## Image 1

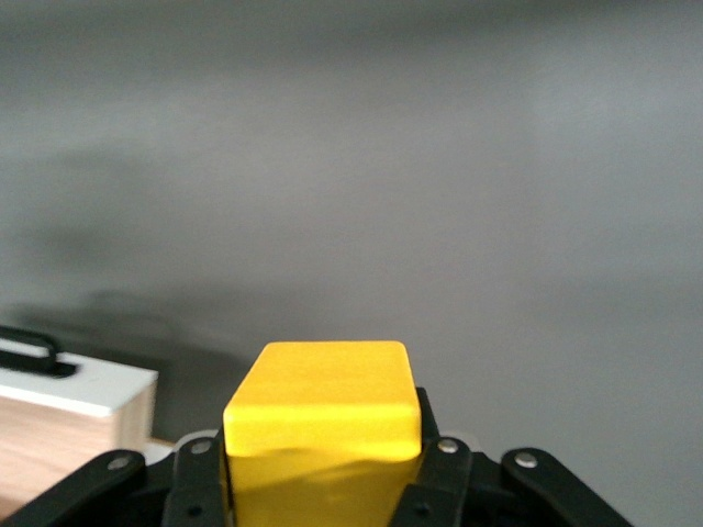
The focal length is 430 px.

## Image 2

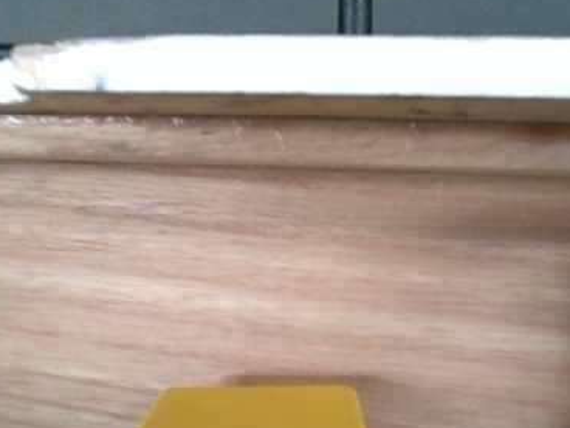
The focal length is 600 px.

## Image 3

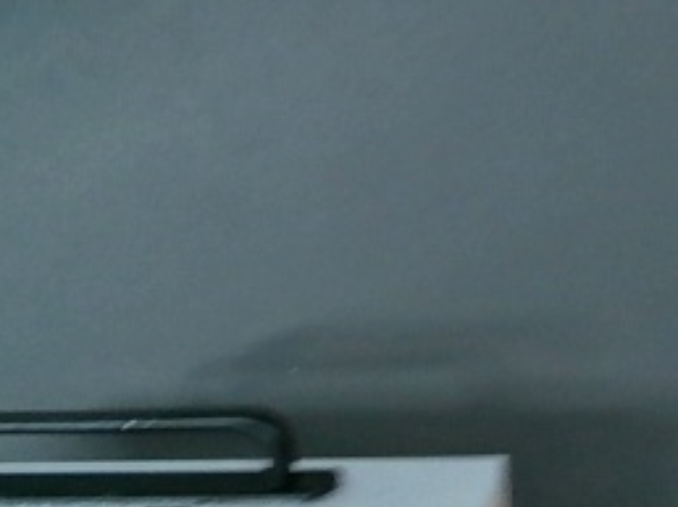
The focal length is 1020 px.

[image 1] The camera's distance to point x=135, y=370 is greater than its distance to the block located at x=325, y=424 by 35.7 centimetres.
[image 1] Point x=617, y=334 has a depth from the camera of 51.6 centimetres.
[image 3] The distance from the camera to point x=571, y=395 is 52.8 centimetres.
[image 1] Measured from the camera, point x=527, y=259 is 50.1 centimetres away.
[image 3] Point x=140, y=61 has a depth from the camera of 56.0 centimetres.
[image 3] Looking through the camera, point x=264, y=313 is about 56.9 centimetres away.
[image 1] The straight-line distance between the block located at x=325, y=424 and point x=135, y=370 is 43.2 centimetres.
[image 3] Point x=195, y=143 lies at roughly 56.0 centimetres from the camera.
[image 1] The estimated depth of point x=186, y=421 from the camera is 58.3 centimetres.
